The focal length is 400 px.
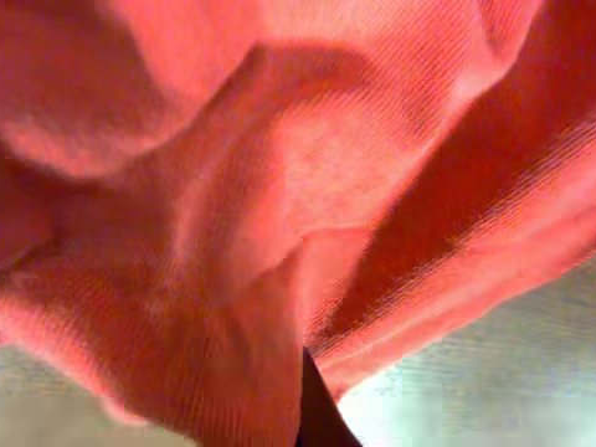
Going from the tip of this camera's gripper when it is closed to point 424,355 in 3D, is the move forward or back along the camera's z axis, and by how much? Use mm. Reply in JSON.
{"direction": "forward", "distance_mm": 28}

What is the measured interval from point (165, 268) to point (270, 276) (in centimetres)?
2.3

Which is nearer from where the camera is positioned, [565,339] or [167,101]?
[167,101]

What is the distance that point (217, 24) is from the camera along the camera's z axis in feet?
0.230

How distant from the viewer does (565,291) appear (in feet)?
0.413

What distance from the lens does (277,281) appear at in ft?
0.303

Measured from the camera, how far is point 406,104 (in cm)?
8.6

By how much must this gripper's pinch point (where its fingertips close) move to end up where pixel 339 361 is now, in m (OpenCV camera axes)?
(0.015, 0.004, 0.015)

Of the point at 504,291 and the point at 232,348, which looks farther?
the point at 504,291

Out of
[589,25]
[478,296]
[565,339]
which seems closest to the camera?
[589,25]

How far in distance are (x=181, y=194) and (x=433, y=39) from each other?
5.9cm

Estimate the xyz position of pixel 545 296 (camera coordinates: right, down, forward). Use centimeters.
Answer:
(7.6, 2.2, 12.5)

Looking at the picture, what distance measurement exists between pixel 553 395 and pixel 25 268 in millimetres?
174

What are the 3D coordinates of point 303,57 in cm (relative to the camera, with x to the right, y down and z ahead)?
(0.1, -3.2, 7.7)

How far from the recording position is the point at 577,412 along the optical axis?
0.160 metres

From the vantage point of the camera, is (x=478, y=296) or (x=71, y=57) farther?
(x=478, y=296)

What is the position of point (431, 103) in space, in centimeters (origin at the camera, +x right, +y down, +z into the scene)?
(2.9, -2.6, 8.7)

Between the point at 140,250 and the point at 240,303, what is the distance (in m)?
0.024

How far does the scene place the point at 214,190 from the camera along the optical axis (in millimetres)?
82

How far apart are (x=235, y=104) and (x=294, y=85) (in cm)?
1.2

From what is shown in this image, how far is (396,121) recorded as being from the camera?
0.285 feet

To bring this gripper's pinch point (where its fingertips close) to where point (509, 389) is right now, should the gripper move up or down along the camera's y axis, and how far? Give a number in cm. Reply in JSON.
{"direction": "down", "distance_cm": 2.4}

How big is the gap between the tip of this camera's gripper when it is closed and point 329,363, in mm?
18

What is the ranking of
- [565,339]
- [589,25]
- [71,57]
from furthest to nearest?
[565,339]
[589,25]
[71,57]

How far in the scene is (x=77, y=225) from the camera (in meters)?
0.078

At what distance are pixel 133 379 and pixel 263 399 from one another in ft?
0.098

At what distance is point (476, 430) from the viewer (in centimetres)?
14.8
